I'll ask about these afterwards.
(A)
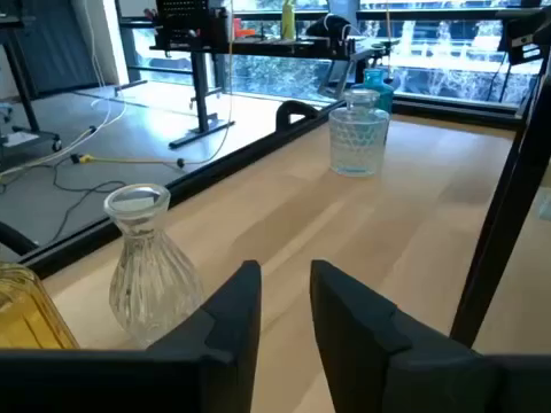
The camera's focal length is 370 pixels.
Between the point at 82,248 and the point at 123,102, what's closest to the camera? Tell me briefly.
The point at 82,248, by the look of it.
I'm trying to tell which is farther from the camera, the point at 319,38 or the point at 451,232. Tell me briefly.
That would be the point at 319,38.
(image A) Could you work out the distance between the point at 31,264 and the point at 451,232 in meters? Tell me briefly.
Looks like 0.39 meters.
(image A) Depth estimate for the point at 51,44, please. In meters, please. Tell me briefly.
3.76 meters, roughly.
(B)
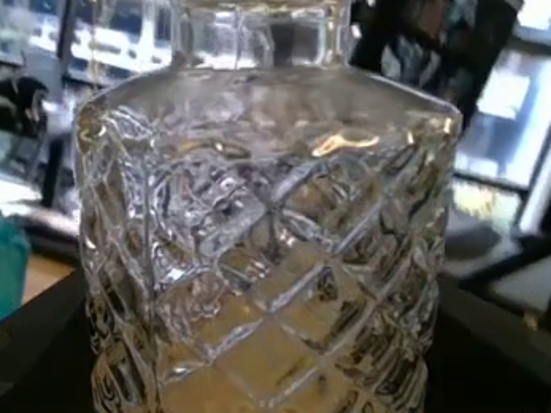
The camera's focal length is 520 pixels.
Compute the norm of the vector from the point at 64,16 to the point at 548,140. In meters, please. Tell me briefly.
2.82 meters or so.
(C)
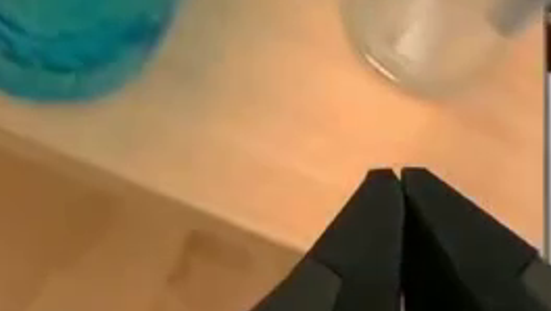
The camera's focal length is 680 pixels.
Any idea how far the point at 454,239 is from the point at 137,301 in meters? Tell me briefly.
My estimate is 0.25 meters.
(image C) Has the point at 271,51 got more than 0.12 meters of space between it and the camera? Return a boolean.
true
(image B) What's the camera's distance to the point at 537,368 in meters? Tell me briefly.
The camera is 0.07 meters from the point at 537,368.
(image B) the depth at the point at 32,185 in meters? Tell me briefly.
About 2.83 meters from the camera.
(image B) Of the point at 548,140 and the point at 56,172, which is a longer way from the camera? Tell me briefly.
The point at 548,140 is more distant.
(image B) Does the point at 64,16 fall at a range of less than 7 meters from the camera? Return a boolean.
true
